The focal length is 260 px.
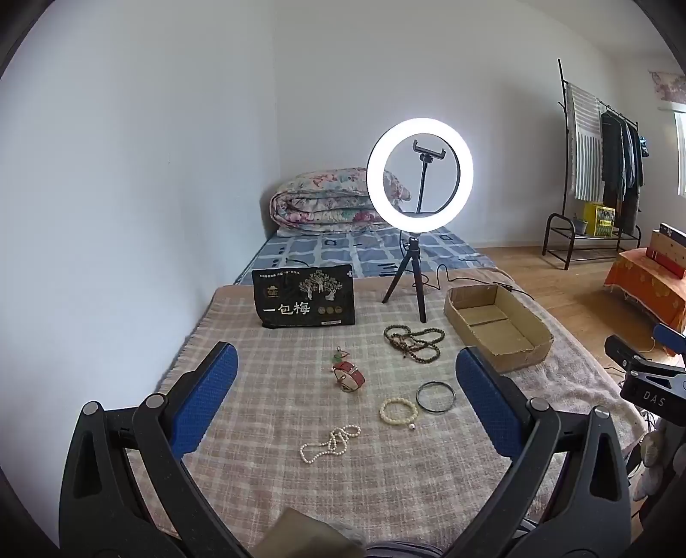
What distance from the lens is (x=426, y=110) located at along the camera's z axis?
1564mm

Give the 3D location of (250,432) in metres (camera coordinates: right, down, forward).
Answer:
(-0.152, 0.264, 0.354)

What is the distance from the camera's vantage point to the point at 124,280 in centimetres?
36.9

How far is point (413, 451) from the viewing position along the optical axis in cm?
31.3

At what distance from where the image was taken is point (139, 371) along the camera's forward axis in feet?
1.24

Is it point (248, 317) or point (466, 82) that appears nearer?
point (248, 317)

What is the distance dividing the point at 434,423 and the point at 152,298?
595mm

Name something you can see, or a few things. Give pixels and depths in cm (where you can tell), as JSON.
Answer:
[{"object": "red leather bracelet", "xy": [350, 376]}, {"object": "white pearl necklace", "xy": [329, 442]}, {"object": "cream bead bracelet", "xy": [398, 411]}, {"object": "black snack bag", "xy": [305, 297], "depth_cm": 61.3}, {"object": "small green charm", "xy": [341, 355]}, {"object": "empty cardboard box", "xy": [497, 326], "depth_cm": 54.9}]

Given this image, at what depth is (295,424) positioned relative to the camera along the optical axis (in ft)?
1.23

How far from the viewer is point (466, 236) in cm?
197.7

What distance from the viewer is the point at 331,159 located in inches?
67.49

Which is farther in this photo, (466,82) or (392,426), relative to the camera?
(466,82)

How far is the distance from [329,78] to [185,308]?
5.533ft

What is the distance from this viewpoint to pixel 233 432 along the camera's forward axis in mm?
349

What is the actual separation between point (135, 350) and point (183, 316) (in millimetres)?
203

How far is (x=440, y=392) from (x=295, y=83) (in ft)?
6.24

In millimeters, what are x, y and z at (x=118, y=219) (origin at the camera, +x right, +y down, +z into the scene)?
(-419, -94, 351)

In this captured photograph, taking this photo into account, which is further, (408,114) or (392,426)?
(408,114)
